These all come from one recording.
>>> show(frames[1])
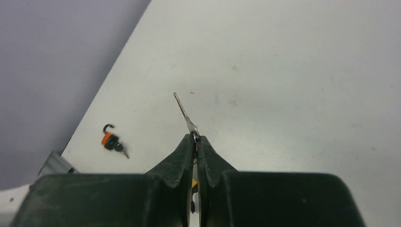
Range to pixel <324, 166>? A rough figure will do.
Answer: 36 cm
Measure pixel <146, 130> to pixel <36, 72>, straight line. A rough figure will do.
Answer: 40 cm
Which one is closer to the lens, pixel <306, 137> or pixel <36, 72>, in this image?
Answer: pixel <306, 137>
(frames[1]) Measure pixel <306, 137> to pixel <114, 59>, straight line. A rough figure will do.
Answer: 74 cm
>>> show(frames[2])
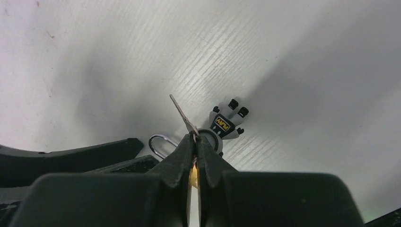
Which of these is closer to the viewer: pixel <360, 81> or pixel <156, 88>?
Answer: pixel <360, 81>
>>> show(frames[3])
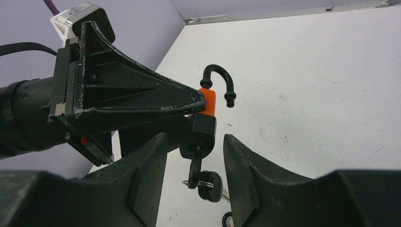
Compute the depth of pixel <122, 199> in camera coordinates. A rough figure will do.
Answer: 6 cm
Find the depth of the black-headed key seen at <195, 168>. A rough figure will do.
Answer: 14 cm
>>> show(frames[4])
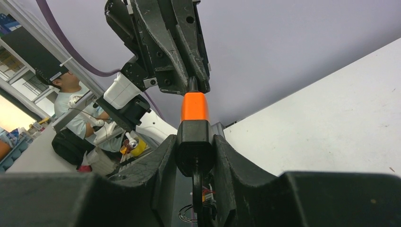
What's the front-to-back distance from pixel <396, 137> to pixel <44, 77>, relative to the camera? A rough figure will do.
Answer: 33 cm
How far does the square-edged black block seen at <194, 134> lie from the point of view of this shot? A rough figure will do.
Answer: 12 cm
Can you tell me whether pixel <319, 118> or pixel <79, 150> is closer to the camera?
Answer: pixel <319, 118>
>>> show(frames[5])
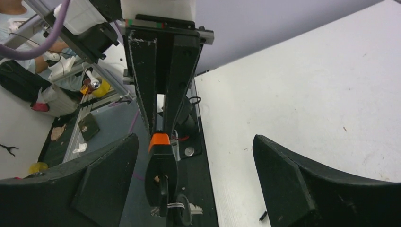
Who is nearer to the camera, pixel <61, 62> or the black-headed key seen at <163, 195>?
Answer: the black-headed key seen at <163, 195>
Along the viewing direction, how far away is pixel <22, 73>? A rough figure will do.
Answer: 199 cm
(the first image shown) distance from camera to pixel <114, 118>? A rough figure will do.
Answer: 66 cm
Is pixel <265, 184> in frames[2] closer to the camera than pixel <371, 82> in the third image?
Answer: yes
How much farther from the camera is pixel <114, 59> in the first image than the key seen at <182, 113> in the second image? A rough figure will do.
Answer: 64 cm
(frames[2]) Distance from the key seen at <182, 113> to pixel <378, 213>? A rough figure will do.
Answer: 17 cm
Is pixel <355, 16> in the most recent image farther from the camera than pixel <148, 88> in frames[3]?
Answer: yes
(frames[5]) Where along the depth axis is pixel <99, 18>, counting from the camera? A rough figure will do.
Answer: 34 cm
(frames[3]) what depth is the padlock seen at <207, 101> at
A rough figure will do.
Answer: 15 cm
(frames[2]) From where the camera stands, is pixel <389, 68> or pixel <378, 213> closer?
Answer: pixel <389, 68>
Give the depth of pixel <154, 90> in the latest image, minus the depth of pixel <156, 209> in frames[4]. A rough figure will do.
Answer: 10 cm
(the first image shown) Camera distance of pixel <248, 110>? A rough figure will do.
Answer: 47 cm
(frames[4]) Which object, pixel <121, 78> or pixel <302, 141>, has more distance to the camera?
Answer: pixel <302, 141>
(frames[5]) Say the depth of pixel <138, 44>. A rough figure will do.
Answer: 16 cm
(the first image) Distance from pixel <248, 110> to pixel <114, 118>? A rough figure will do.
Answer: 43 cm
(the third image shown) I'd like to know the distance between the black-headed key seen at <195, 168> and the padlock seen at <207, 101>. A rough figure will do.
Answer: 5 cm
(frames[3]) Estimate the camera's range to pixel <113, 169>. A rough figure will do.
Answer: 8 cm
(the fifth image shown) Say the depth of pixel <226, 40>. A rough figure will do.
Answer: 76 cm
